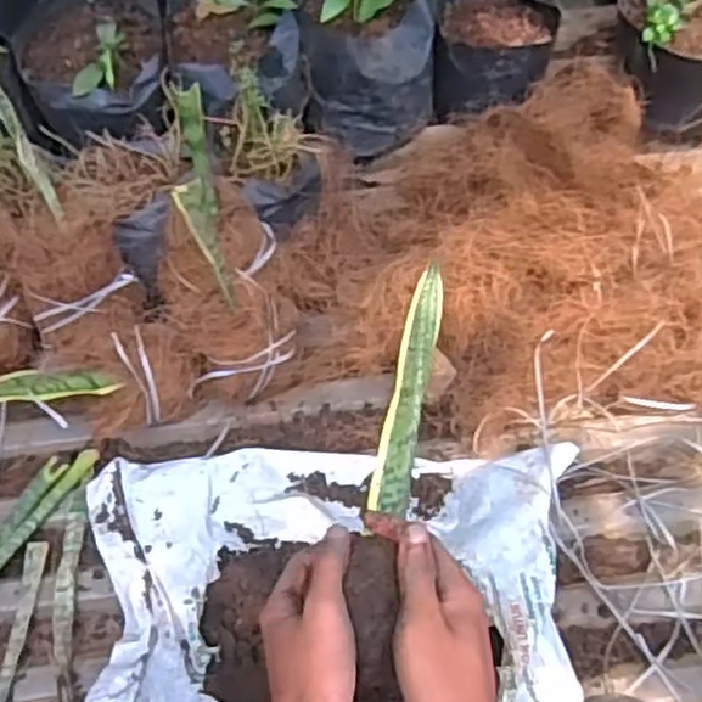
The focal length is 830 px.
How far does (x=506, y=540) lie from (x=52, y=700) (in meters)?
0.429

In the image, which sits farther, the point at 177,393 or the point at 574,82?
the point at 574,82

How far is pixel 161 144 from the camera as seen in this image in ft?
2.884

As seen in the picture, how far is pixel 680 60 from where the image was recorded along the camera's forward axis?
0.912 meters

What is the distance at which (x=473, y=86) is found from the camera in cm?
95.2

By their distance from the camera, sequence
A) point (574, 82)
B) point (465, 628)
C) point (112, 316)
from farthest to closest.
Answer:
point (574, 82), point (112, 316), point (465, 628)

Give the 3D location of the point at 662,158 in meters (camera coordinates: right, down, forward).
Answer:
(0.352, -0.213, 0.980)

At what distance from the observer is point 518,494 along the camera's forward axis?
2.401ft

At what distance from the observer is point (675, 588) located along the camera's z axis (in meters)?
0.747

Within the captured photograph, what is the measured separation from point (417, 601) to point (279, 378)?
0.402 m

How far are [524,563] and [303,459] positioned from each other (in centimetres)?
22.7

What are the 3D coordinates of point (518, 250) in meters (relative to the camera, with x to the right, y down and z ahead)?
(0.160, -0.094, 0.812)

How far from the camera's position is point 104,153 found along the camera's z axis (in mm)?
843

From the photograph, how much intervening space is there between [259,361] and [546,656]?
0.368 metres

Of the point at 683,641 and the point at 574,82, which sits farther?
the point at 574,82

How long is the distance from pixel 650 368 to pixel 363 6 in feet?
1.623

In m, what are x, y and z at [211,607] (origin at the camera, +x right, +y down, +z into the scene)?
(-0.120, 0.220, 0.685)

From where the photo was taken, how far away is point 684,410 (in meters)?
0.829

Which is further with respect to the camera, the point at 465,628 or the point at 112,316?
the point at 112,316

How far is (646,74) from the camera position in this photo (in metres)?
0.935

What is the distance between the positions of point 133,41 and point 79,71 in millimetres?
69

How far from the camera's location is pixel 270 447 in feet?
2.663

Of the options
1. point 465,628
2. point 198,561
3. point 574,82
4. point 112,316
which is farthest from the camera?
point 574,82
